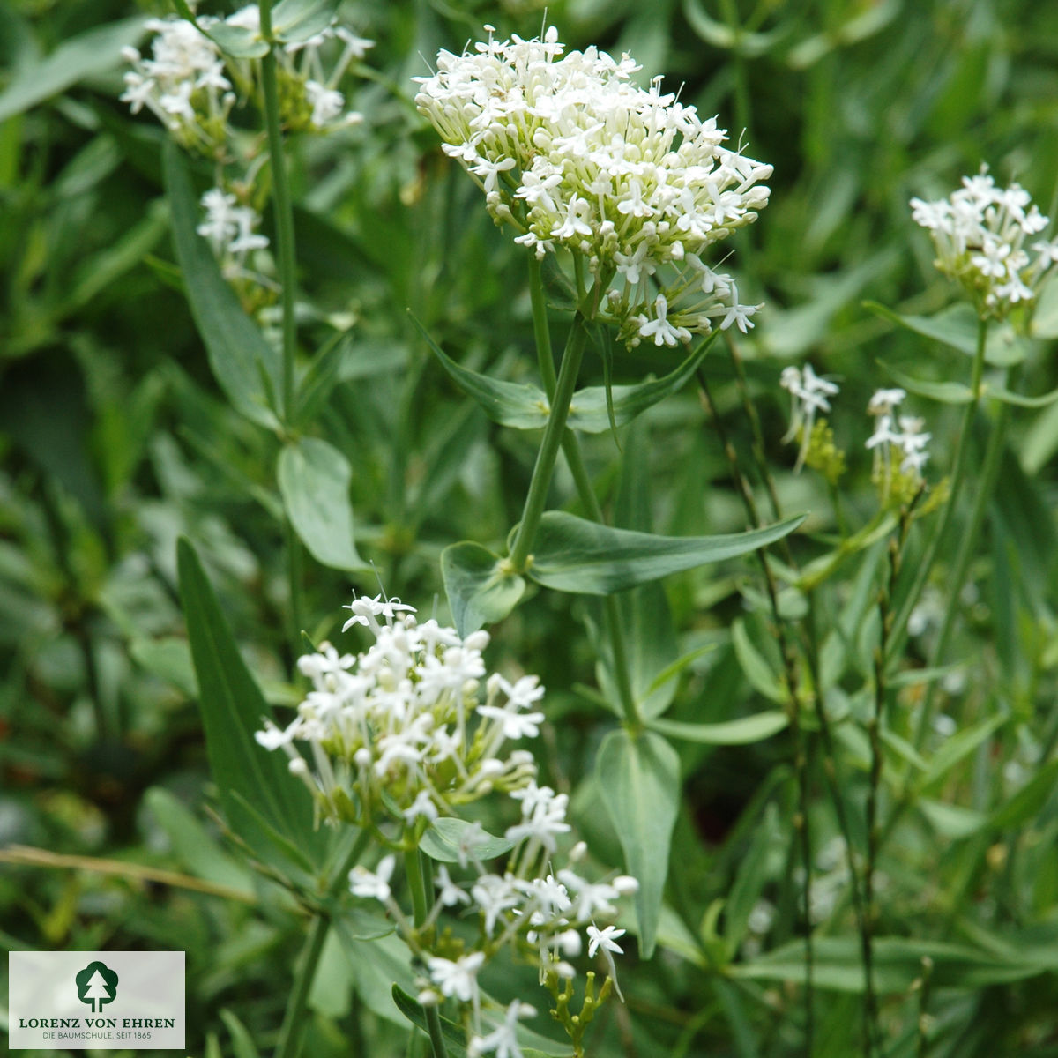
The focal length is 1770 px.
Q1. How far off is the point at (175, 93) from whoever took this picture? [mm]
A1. 455

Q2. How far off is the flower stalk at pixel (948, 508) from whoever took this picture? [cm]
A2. 42.9

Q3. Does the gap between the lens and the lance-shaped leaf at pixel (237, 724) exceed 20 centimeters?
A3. Yes.

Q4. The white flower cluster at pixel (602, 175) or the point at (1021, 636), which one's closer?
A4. white flower cluster at pixel (602, 175)

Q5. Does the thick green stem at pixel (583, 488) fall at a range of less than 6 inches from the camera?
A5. No.

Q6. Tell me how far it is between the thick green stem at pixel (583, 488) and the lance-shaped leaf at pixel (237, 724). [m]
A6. 0.097

